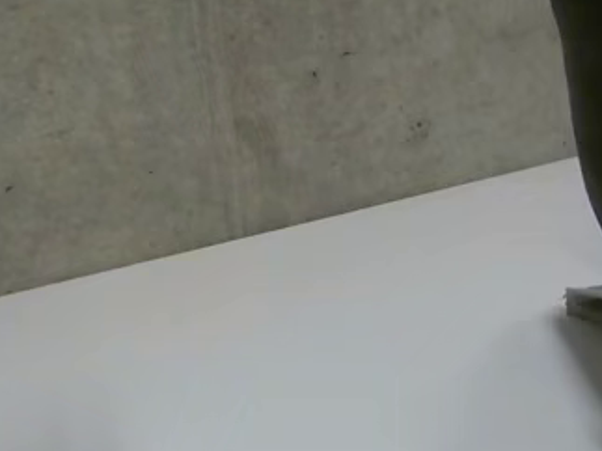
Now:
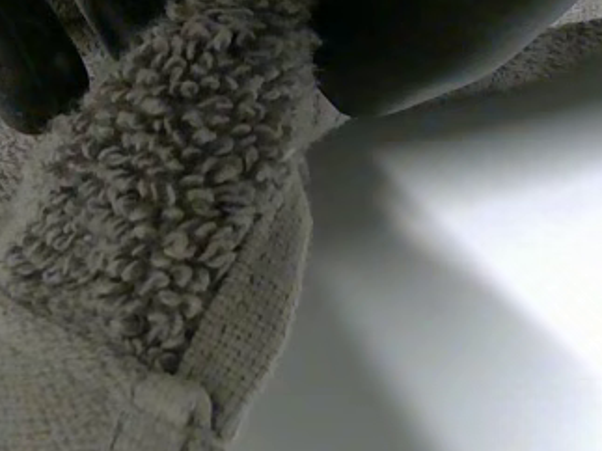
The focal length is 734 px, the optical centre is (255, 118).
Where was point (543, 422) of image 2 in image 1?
out of view
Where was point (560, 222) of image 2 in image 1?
out of view
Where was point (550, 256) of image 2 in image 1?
out of view
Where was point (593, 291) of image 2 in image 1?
out of view
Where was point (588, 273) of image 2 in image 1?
out of view
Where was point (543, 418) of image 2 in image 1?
out of view
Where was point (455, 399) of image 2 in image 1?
out of view
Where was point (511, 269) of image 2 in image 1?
out of view
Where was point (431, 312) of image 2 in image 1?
out of view
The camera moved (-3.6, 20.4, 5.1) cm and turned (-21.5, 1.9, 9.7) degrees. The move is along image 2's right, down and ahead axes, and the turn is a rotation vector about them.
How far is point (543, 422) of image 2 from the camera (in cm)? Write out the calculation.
Same point in image 1: out of view, so can't triangulate
Depth ≈ 16.6 cm
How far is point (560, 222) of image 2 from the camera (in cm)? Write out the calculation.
Same point in image 1: out of view, so can't triangulate
Depth ≈ 20.3 cm
